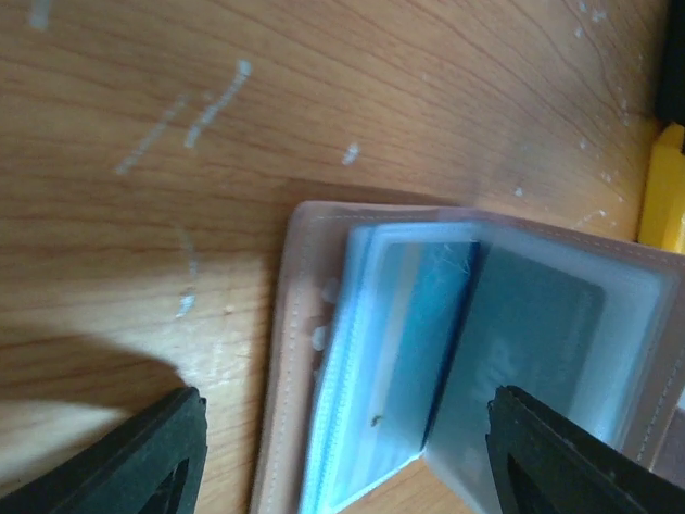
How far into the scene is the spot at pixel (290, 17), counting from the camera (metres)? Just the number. 0.09
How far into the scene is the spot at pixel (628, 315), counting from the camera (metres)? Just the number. 0.11
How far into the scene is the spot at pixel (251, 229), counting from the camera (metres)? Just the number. 0.09
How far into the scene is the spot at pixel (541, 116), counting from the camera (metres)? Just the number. 0.18
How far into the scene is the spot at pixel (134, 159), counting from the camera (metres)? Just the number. 0.07
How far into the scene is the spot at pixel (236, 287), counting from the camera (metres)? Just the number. 0.10
